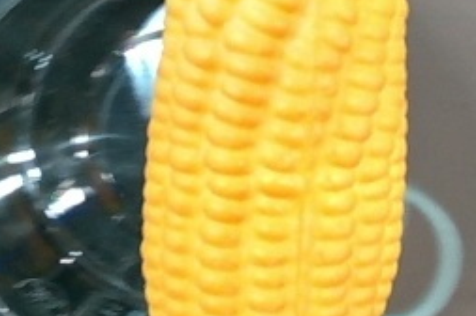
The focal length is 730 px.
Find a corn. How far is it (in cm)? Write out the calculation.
Pixel: (279, 115)
Edge pixels: (155, 97), (405, 109)
Apparent span = sqrt((405 - 155)**2 + (109 - 97)**2) = 250 px
Physical span ~ 4.1 cm
Depth = focal length * physical span / apparent span = 730 * 4.1 / 250 = 12.0 cm
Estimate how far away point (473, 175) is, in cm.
45.3
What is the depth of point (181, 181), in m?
0.120
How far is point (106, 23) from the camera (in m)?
0.394
